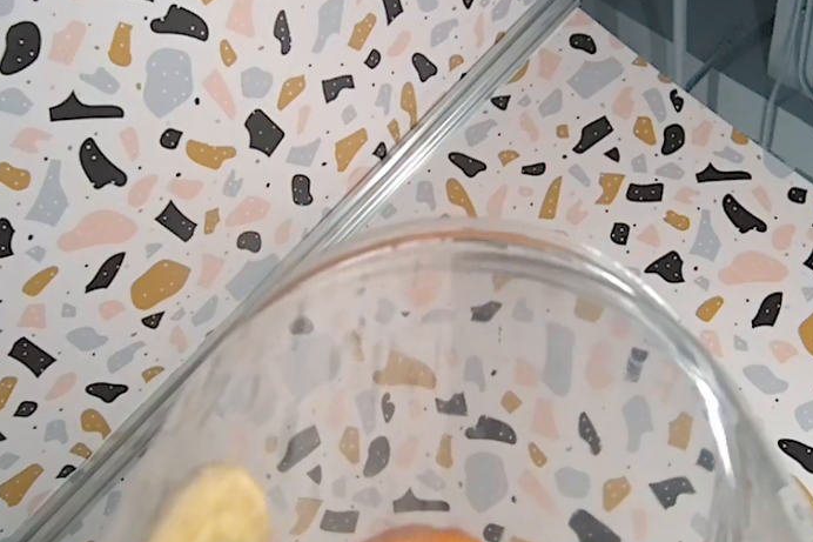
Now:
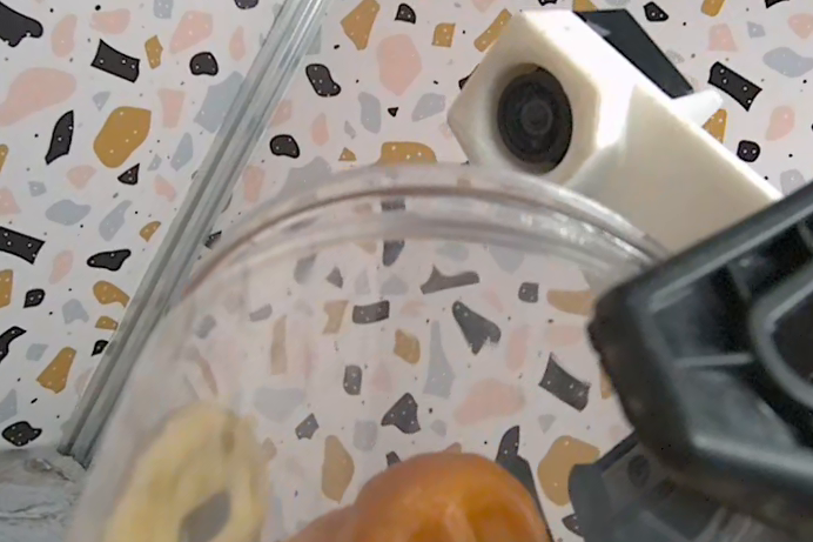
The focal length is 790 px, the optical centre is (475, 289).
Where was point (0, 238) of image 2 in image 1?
[19, 347]
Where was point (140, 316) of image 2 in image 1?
[120, 448]
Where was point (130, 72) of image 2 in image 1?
[186, 233]
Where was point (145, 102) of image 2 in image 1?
[188, 261]
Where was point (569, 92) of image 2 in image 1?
moved
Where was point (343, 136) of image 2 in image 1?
hidden
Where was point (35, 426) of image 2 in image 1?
out of view
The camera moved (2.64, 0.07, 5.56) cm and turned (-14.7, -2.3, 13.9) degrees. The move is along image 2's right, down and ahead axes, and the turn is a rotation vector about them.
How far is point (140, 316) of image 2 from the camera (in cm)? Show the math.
Match in image 1: (120, 448)
Lens distortion: small, but non-square pixels can throw off triangulation
Estimated depth ≈ 88.5 cm
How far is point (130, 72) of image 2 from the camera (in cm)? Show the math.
Match in image 1: (186, 233)
Lens distortion: small, but non-square pixels can throw off triangulation
Estimated depth ≈ 73.8 cm
